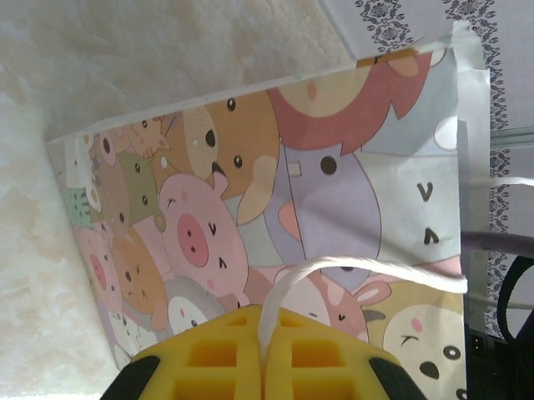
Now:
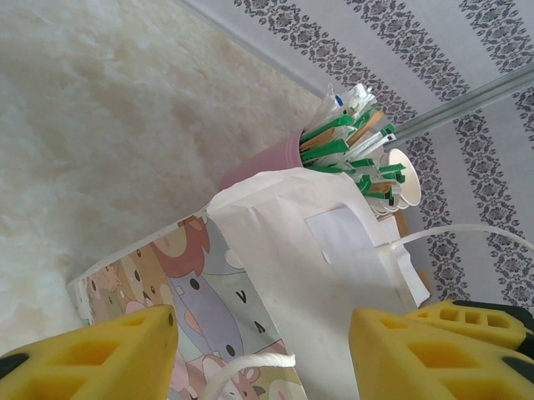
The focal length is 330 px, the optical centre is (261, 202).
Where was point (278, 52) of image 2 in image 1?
[344, 16]
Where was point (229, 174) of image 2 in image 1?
hidden
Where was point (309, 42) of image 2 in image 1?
[380, 19]
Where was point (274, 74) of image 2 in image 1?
[334, 39]
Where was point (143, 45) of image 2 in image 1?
out of view
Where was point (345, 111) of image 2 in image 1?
hidden
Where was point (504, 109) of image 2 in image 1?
[531, 157]
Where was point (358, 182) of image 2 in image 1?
hidden
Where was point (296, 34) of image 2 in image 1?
[372, 4]
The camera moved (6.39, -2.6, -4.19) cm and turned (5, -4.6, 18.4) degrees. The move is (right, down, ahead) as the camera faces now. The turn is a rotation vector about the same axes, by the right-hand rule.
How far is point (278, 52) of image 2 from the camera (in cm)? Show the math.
Same point in image 1: (344, 16)
Lens distortion: small
Corrected for the turn = (344, 16) rotated by (-5, 4.6, -18.4) degrees = (311, 29)
Disparity in x = 311 - 278 = 33 px
Pixels from centre = 311 - 261 = 50 px
Depth = (focal length × move right - pixels from centre × move ahead) / disparity = (330 × 6.39 - 50 × (-4.19)) / 33 = (2108.7 - (-209.5)) / 33 = 2318.2 / 33 = 70.2 cm
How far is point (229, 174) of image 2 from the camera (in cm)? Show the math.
Same point in image 1: hidden, so can't triangulate
Depth ≈ 48.8 cm
